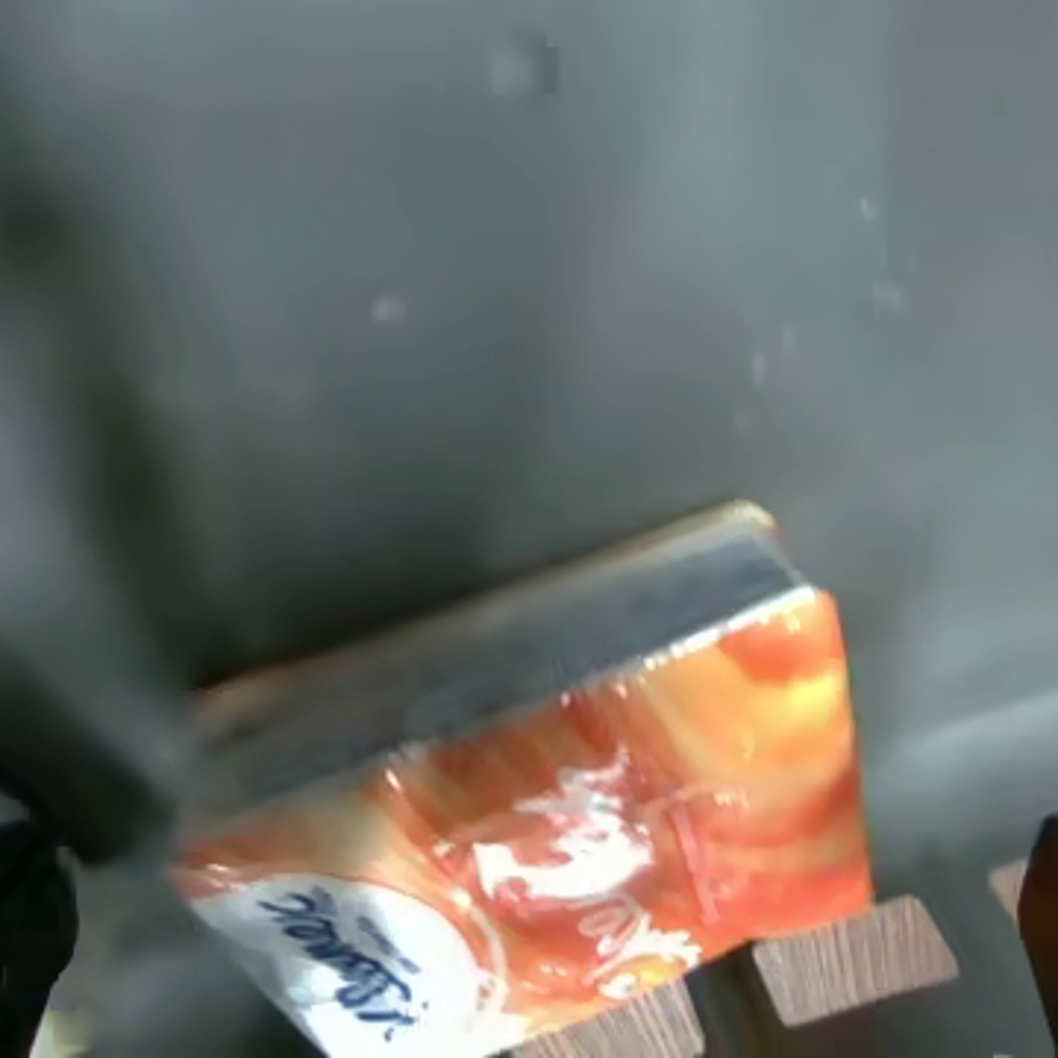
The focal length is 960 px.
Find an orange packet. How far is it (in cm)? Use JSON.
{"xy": [595, 780], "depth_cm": 10.3}
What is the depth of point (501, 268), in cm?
9.9
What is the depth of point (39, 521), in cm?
10.3
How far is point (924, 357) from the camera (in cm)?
11.3
